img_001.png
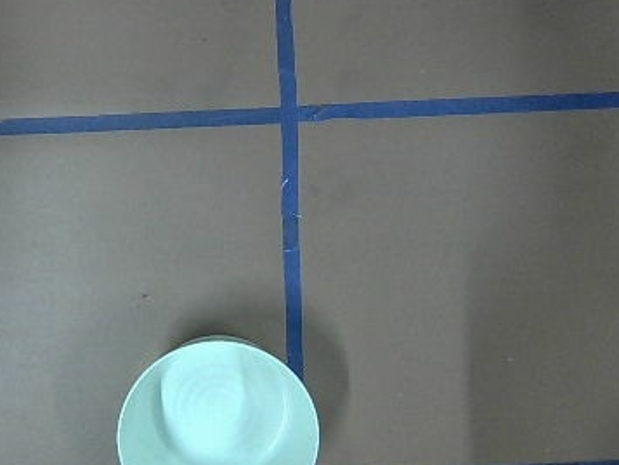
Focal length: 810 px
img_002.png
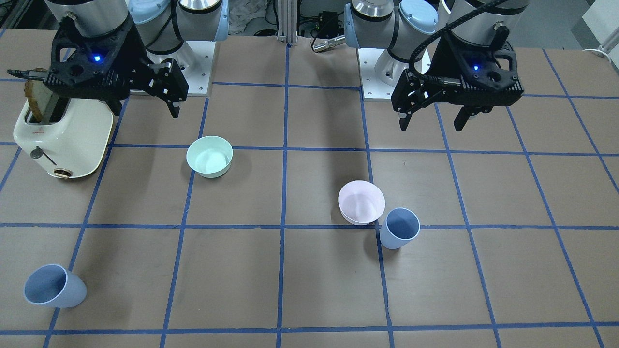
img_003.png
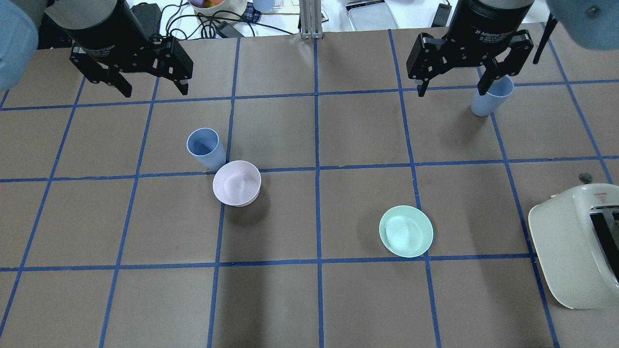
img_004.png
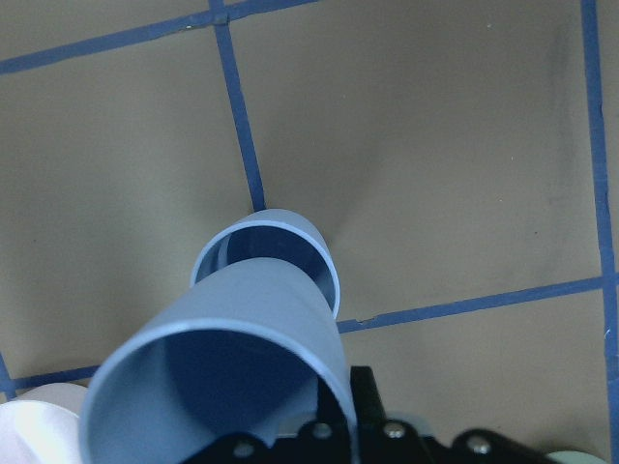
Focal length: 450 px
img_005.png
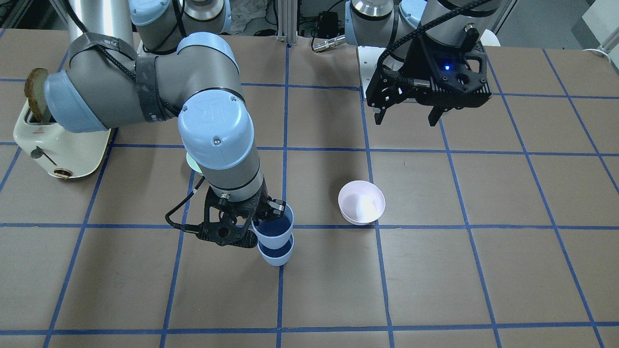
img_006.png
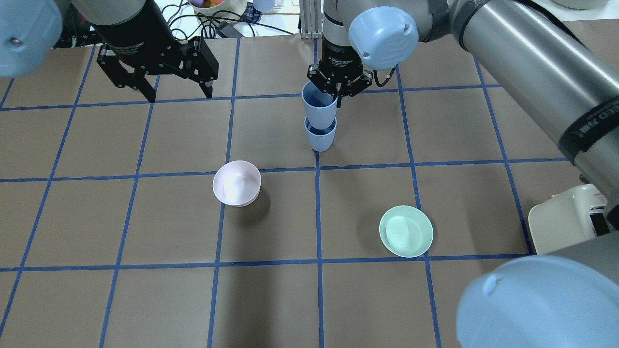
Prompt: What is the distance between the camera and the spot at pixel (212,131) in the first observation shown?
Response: Roughly 48.9cm from the viewpoint.

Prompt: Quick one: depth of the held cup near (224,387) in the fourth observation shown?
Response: About 19.9cm.

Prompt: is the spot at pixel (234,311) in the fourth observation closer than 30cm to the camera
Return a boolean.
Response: true

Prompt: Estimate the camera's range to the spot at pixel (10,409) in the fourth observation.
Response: Close to 33.9cm.

